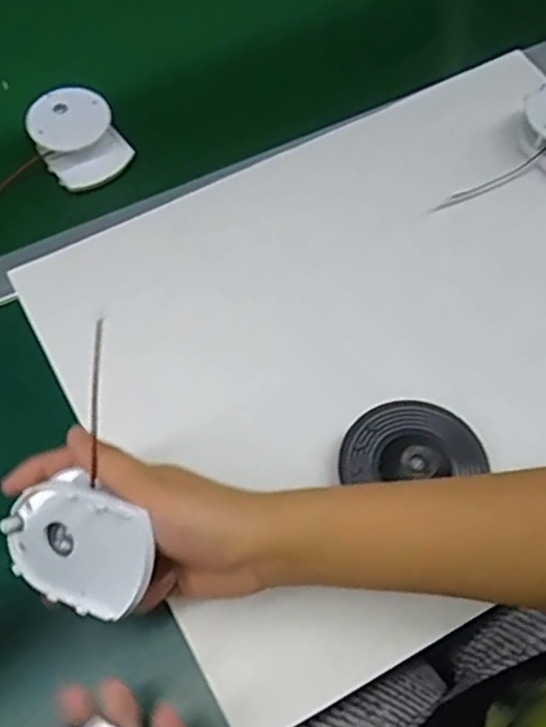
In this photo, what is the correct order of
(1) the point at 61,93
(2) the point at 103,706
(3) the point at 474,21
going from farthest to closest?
1. (3) the point at 474,21
2. (1) the point at 61,93
3. (2) the point at 103,706

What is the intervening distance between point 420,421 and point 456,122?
28.1cm

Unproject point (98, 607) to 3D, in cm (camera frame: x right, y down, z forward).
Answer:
(-8.9, 12.5, 35.4)

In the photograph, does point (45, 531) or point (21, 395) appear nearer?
point (45, 531)

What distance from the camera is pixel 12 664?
1.546ft

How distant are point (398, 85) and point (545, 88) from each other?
61.1cm

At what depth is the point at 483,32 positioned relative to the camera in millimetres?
1010

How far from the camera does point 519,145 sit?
603 mm

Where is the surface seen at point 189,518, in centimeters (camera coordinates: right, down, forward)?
(-4.2, 7.8, 35.2)

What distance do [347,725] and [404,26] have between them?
37.71 inches

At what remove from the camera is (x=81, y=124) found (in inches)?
22.63

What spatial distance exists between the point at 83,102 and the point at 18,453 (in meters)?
0.32

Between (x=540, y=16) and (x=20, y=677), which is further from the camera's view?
(x=540, y=16)

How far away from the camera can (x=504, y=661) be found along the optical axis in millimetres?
604

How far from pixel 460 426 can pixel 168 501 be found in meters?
0.22

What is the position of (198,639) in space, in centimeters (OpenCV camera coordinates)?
(-4.7, 17.3, 43.5)

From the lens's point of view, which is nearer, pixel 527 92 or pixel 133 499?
pixel 133 499

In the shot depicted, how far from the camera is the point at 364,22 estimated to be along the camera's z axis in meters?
1.15

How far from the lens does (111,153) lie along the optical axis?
23.01 inches

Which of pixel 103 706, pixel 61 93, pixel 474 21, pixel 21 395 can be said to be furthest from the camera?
pixel 474 21

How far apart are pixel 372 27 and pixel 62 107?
0.71 meters

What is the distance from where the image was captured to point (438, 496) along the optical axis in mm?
380

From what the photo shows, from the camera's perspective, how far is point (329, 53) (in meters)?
1.21
